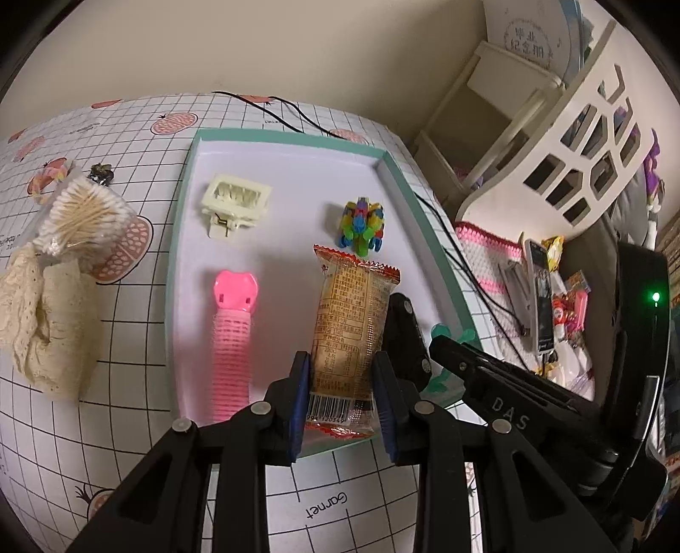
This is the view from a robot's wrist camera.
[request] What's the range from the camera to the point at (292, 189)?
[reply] 242 millimeters
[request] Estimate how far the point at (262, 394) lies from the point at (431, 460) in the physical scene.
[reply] 120 millimeters
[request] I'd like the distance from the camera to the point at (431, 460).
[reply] 55 millimeters
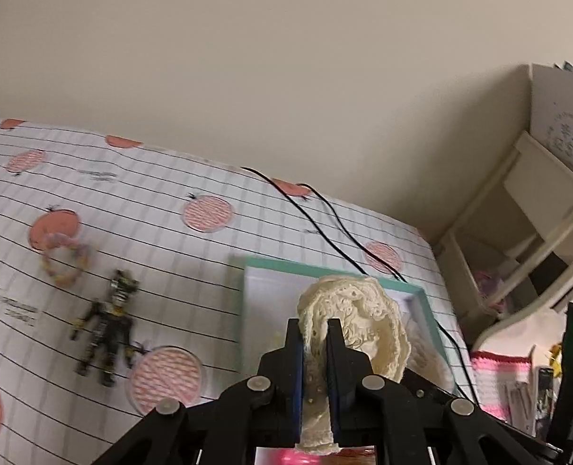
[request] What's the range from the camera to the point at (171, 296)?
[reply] 260 millimeters
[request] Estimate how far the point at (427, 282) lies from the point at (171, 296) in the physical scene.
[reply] 368 millimeters
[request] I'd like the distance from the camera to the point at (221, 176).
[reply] 420 millimeters
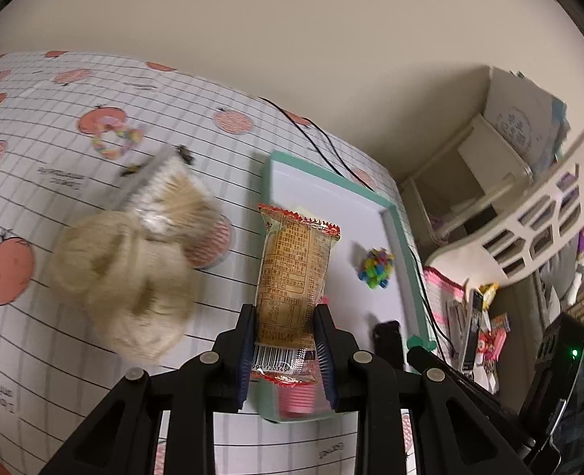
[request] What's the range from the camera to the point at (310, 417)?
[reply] 158 millimeters
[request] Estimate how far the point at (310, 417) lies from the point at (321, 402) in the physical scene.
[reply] 38 millimeters
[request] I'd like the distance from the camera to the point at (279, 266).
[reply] 118 millimeters
